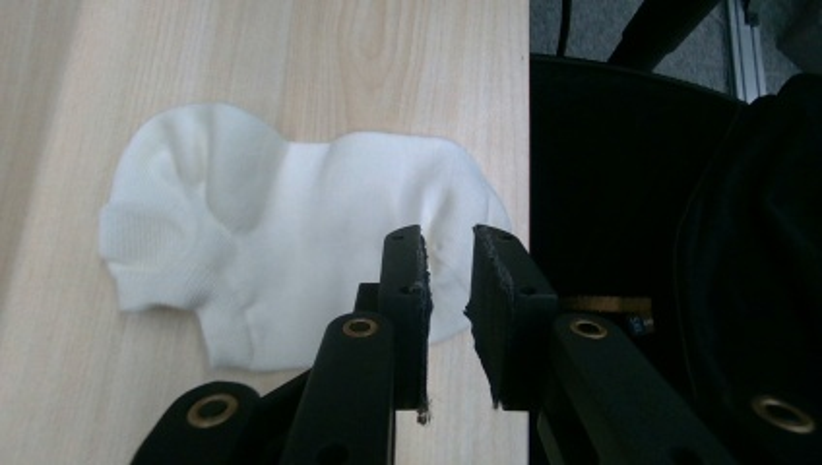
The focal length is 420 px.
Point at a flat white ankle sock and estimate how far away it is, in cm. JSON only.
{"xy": [291, 223], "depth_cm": 16.0}
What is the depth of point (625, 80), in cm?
32.1
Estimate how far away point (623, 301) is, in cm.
27.8
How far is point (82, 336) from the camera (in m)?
0.14
